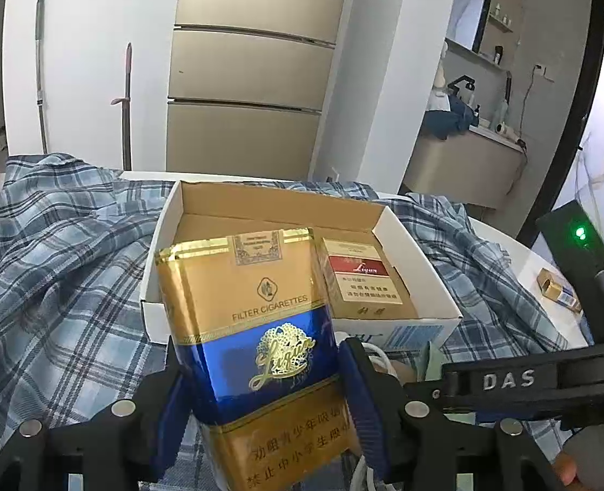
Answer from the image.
Determine whether the surface at column 101, row 294 or the surface at column 228, row 19 is closer to the camera. the surface at column 101, row 294
Could you figure out which of the surface at column 186, row 81 and the surface at column 209, row 339 is farther away? the surface at column 186, row 81
Need the closer of the surface at column 236, row 86 and the surface at column 428, row 84 to the camera. the surface at column 236, row 86
Checking: how far is the surface at column 187, row 252 from my camera right now? Answer in cm. A rough figure will do. Don't use digits. nine centimetres
Measure how far the surface at column 209, row 339 and the surface at column 428, row 84 are from each other. Answer in cm. A rough figure will do. Don't use digits. one hundred forty-five centimetres
Q: distance between the surface at column 187, row 252 and the surface at column 228, row 19? Answer in cm. A rough figure will do. Don't use digits. one hundred four centimetres
Next, the distance between the surface at column 186, row 81 and the surface at column 236, row 86. Answer in cm. A rough figure will do. Don't use digits. sixteen centimetres
